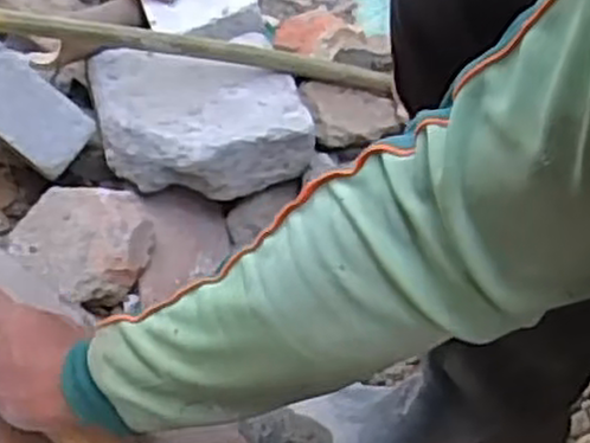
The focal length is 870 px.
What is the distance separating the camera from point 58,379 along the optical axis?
51.8 cm

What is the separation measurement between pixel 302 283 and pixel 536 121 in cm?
15.2

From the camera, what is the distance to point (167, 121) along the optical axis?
33.57 inches

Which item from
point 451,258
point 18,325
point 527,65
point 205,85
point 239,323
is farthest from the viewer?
point 205,85

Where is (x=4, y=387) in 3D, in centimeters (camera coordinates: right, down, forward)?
(-17.5, 10.0, 51.9)

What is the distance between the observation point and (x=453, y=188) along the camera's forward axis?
356 mm

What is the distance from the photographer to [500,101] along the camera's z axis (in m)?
0.336

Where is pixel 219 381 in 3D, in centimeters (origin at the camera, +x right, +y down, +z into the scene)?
(-4.1, 8.8, 47.2)

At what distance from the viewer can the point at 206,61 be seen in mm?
902

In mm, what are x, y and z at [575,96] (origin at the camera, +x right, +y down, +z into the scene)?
(95, -42, 297)

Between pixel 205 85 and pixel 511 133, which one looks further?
pixel 205 85

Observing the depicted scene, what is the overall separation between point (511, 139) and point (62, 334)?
328 mm

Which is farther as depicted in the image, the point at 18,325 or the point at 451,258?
the point at 18,325

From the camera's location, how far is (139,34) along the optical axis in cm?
85.3

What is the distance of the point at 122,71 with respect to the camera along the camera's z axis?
0.904m

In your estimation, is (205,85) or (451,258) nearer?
(451,258)

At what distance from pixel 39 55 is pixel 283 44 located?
26.4 centimetres

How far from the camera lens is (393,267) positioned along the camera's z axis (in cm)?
41.1

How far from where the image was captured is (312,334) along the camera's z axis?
1.438ft

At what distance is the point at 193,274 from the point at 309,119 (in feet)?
0.640

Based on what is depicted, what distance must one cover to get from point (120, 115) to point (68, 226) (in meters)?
0.121

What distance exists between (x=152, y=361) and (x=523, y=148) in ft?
0.820

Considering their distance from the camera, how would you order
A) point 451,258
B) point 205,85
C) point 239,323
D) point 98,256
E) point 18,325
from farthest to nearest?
point 205,85 → point 98,256 → point 18,325 → point 239,323 → point 451,258
